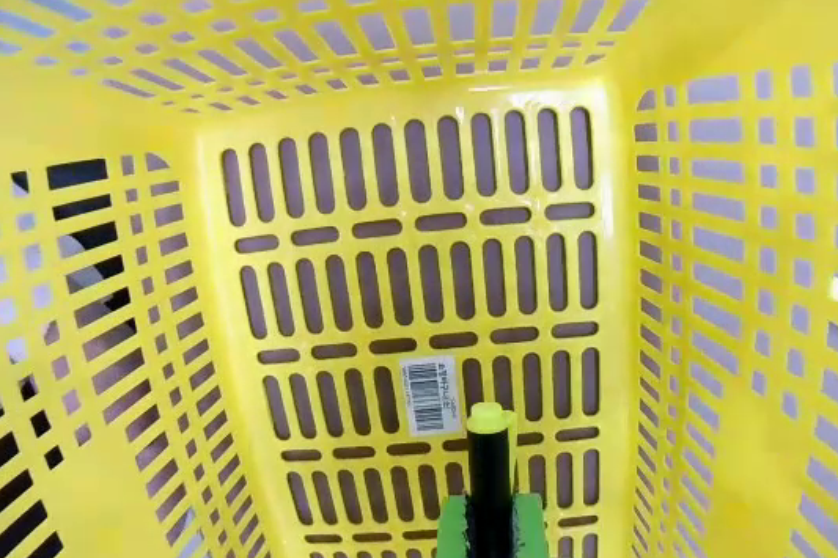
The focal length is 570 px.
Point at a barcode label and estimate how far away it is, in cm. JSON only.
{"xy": [431, 393], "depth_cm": 26.3}
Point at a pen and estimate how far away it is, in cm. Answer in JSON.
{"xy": [489, 464], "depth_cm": 14.1}
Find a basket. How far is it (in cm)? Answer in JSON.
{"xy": [758, 290], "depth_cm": 14.7}
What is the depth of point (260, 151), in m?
0.22
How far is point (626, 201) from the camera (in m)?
0.23
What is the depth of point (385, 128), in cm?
22.2
